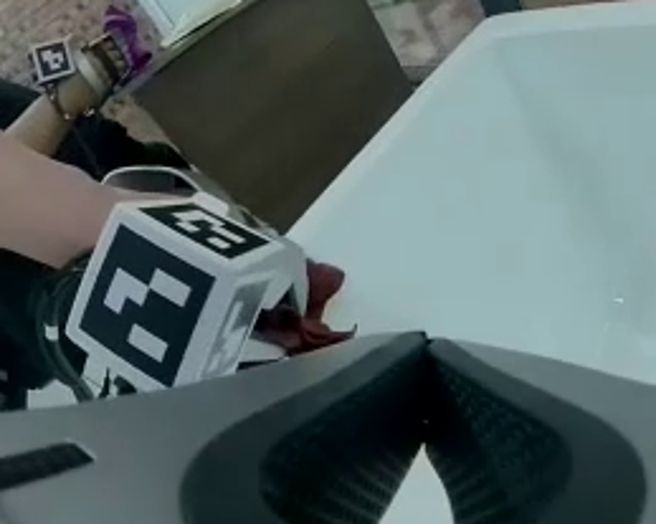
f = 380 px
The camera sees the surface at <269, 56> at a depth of 24.0 in.
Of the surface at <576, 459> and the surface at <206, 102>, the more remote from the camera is the surface at <206, 102>.
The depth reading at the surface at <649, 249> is 16.4 in.
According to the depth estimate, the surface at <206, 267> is 6.0 in from the camera.
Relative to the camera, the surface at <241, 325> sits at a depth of 7.3 in.
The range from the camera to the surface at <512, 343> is 18.8 in.
